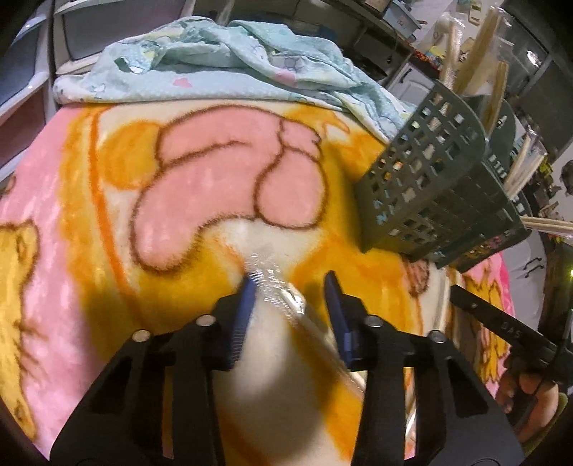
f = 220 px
Depth of the surface at 218,396 from the viewer?
That's 0.082 m.

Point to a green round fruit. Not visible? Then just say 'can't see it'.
can't see it

hey which is further back, the surface at 329,113 or the surface at 221,279
My answer is the surface at 329,113.

What's the distance between the surface at 128,142 and the crumpled light blue cloth seen at 222,60? Not visible? Then just say 'can't see it'.
~0.158 m

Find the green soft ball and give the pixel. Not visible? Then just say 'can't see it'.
can't see it

Is there a dark green perforated utensil basket in this image? Write 1 for yes and 0 for no.
1

